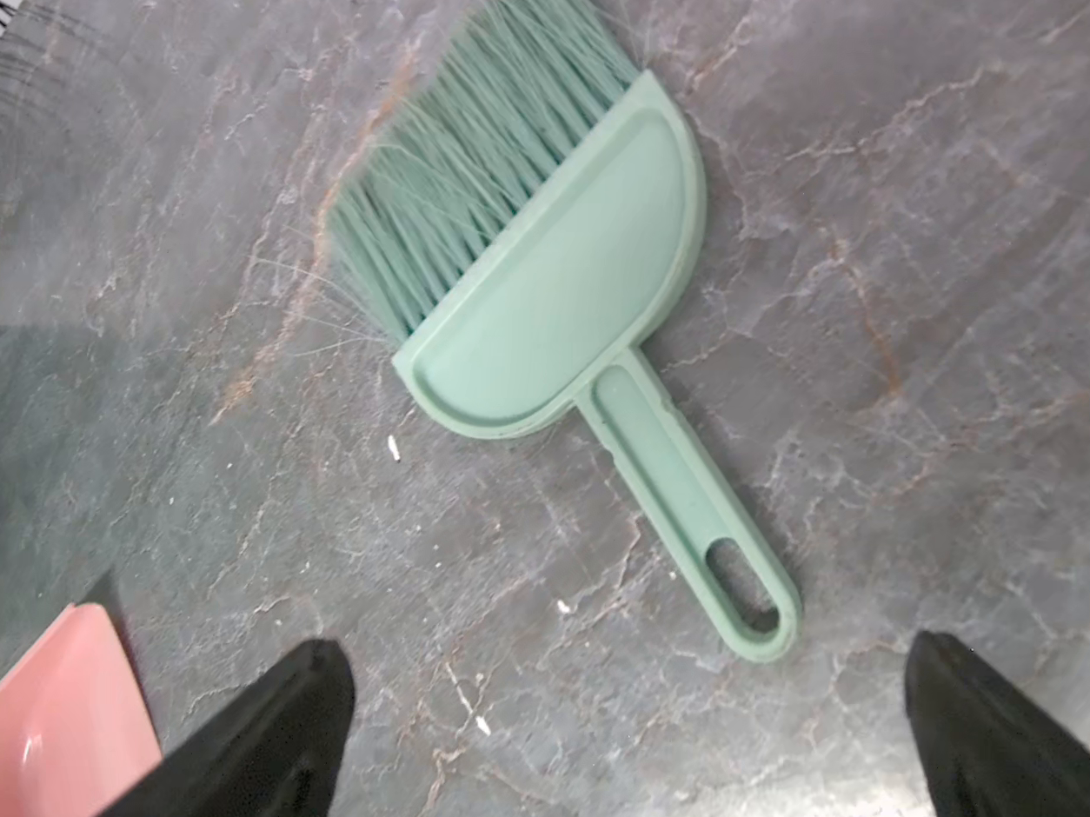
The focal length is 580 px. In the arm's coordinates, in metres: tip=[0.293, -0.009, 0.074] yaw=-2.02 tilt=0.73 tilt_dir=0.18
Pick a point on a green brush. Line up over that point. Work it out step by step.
Green brush: pixel (519, 214)
Spot straight below the gripper: (733, 564)
Error right in the picture: about -0.065 m
Error up in the picture: about 0.094 m
Picture right, in the arm's axes = (cos(yaw), sin(yaw)) = (cos(-2.02), sin(-2.02)) = (-0.434, -0.901)
Picture up, in the arm's axes = (-sin(yaw), cos(yaw)) = (0.901, -0.434)
Move = error right * picture right + error up * picture up = -0.065 * (-0.434, -0.901) + 0.094 * (0.901, -0.434) = (0.113, 0.018) m
Target = tip + move = (0.293, -0.009) + (0.113, 0.018) = (0.406, 0.009) m
Length of the move = sqrt(0.113^2 + 0.018^2) = 0.114 m
Lined up to begin with (within 0.02 m)? 0.114 >= 0.02, so no
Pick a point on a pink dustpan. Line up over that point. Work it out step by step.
Pink dustpan: pixel (56, 742)
Spot straight below the gripper: (733, 564)
Error right in the picture: about -0.365 m
Error up in the picture: about -0.126 m
Picture right, in the arm's axes = (cos(yaw), sin(yaw)) = (cos(-2.02), sin(-2.02)) = (-0.434, -0.901)
Picture up, in the arm's axes = (-sin(yaw), cos(yaw)) = (0.901, -0.434)
Move = error right * picture right + error up * picture up = -0.365 * (-0.434, -0.901) + (-0.126) * (0.901, -0.434) = (0.045, 0.384) m
Target = tip + move = (0.293, -0.009) + (0.045, 0.384) = (0.338, 0.375) m
Length of the move = sqrt(0.045^2 + 0.384^2) = 0.387 m
Lined up to begin with (within 0.02 m)? 0.387 >= 0.02, so no
